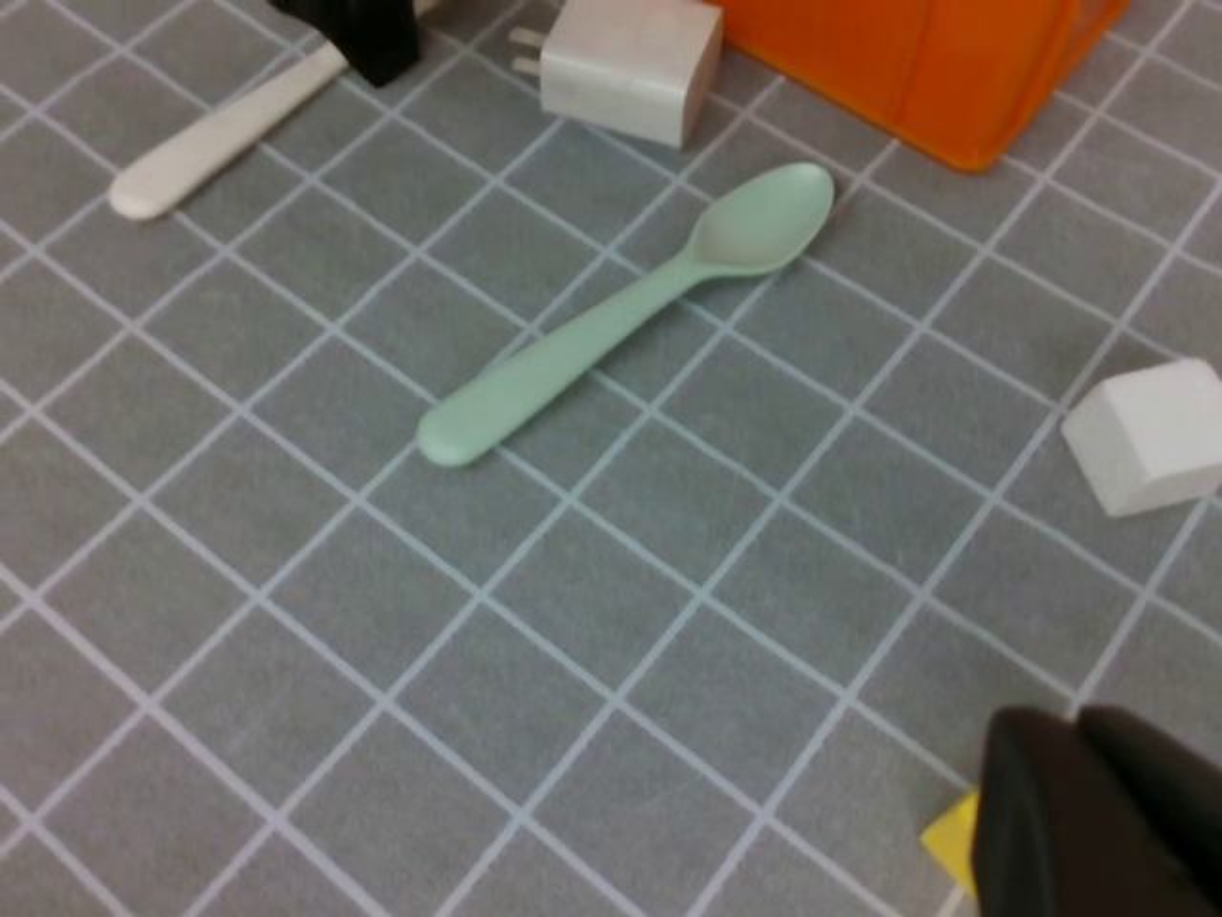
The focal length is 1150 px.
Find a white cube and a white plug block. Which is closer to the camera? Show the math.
White cube: pixel (1154, 436), depth: about 32.7 cm
White plug block: pixel (631, 63), depth: about 39.5 cm
Comparison: 32.7 < 39.5
Closer: white cube
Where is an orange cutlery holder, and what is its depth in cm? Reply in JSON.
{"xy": [938, 60], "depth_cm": 37.9}
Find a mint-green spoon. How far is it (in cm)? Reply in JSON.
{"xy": [631, 318], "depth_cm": 36.4}
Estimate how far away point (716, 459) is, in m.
0.354
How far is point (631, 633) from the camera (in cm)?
32.8
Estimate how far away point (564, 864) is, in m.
0.299
